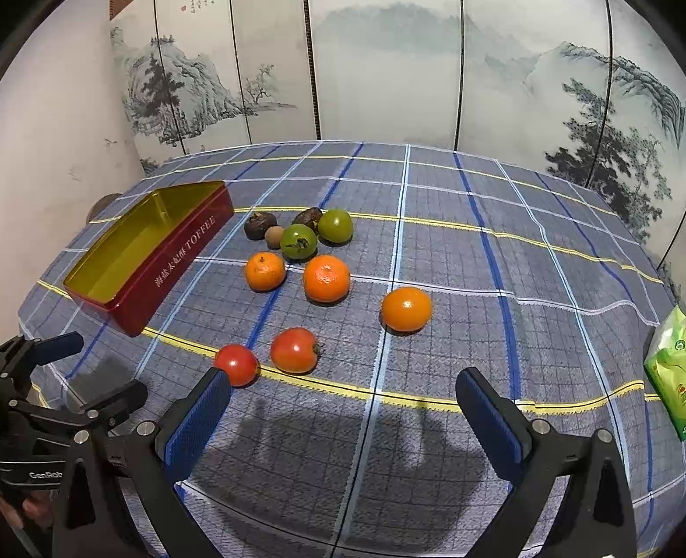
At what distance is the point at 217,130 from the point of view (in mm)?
1154

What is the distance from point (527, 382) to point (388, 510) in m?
0.135

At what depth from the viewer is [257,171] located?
482 mm

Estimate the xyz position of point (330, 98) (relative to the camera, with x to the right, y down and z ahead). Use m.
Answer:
(-0.043, -0.633, 0.789)

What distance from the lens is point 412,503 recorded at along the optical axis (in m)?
0.114

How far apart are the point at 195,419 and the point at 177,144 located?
173.0 centimetres

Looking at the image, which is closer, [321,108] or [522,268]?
[522,268]

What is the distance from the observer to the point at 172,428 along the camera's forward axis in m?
0.061

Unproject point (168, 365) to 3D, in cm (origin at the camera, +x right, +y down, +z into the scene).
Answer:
(-15.1, 7.3, 18.9)

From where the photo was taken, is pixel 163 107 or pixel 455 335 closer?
pixel 455 335

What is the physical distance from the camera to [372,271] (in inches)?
10.09

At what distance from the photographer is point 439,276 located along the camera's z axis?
0.247 metres

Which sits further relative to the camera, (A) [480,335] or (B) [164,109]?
(B) [164,109]

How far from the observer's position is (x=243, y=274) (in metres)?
0.265

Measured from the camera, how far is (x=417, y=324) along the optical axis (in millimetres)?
190

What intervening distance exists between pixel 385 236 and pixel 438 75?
2.420ft

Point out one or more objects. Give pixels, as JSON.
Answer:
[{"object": "green packet", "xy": [673, 379]}]

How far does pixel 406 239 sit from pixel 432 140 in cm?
71.6
